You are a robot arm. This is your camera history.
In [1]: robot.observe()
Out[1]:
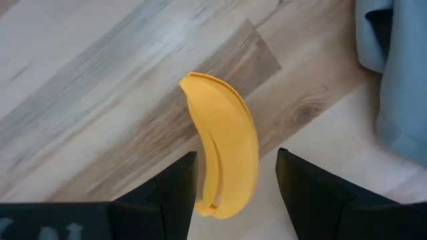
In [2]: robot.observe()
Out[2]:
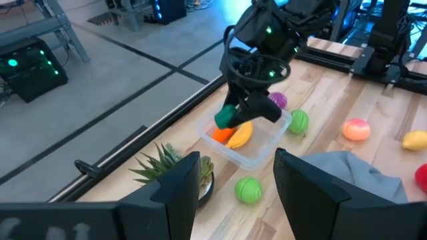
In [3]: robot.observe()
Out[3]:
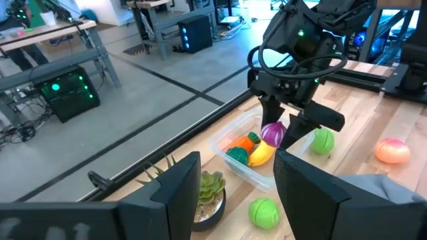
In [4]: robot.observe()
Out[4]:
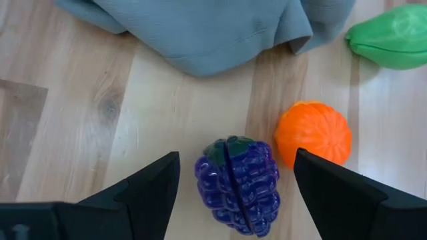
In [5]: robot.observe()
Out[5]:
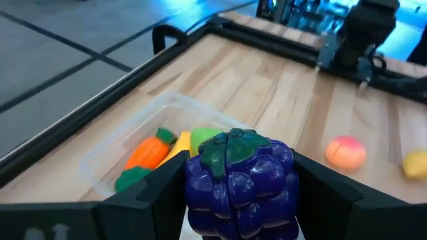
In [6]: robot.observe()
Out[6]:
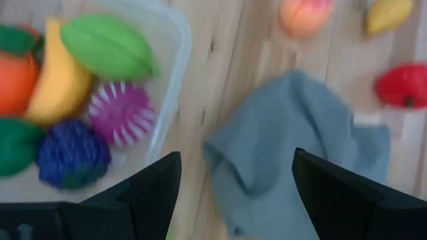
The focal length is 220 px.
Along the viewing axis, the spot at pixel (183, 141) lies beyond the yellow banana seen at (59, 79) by 5.5 cm.
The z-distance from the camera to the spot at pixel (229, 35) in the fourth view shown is 13.1 cm.
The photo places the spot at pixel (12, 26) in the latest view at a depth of 16.7 cm.
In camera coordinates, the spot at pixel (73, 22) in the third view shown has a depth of 235.9 cm.
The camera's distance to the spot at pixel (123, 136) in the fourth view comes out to 13.9 cm.
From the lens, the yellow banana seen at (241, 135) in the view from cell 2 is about 50.4 cm away.
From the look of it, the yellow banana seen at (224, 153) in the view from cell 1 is 12.4 cm from the camera.
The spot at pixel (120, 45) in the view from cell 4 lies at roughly 14.5 cm from the camera.
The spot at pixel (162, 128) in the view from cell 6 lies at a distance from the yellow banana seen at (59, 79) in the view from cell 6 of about 9.6 cm.
